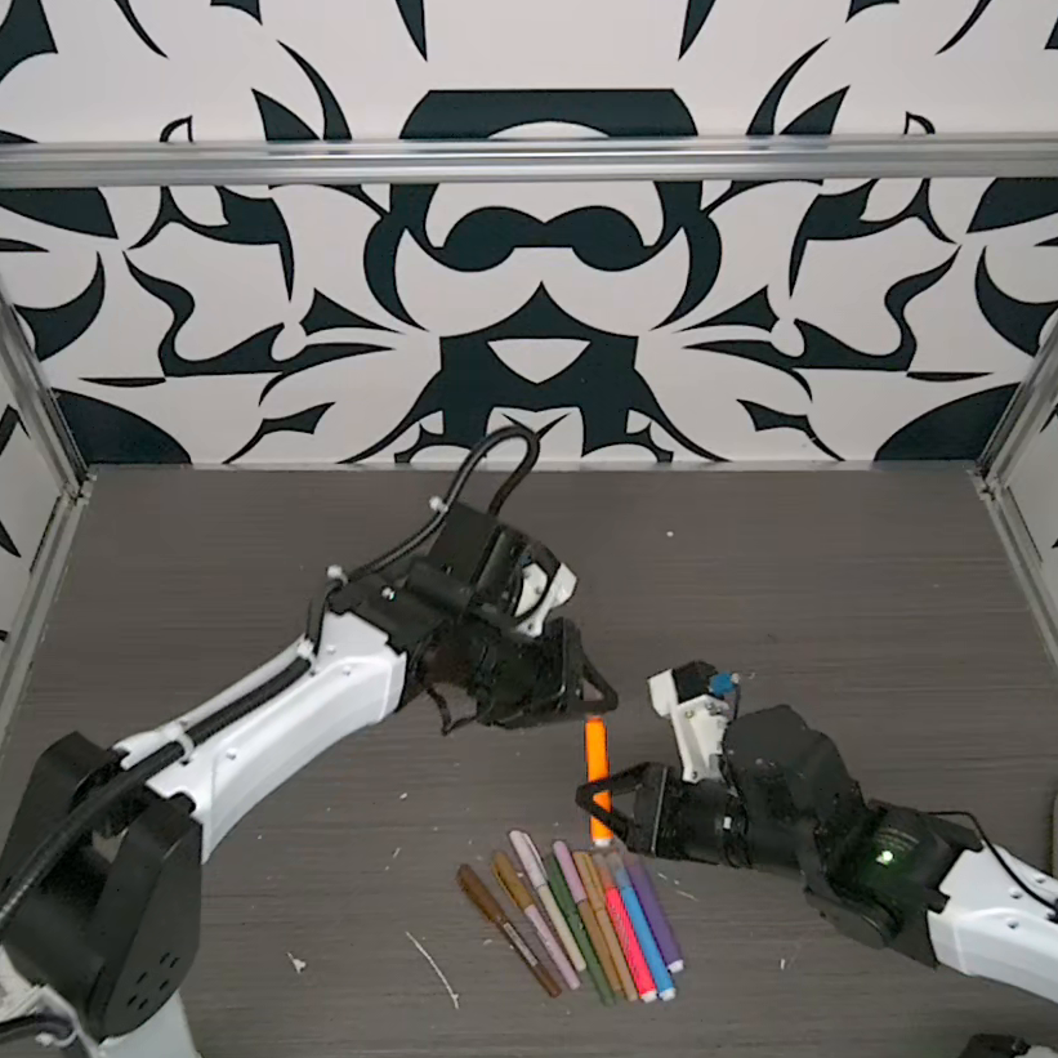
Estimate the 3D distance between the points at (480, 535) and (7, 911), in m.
0.372
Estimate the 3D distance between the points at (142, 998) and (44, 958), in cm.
5.2
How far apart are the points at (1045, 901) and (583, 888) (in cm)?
42.6
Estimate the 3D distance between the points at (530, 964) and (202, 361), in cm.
76.3
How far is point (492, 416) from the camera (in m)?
1.221
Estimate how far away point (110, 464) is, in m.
1.269
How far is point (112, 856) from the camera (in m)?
0.449
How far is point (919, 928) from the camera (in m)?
0.562
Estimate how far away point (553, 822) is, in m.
0.929
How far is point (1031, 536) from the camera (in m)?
1.218
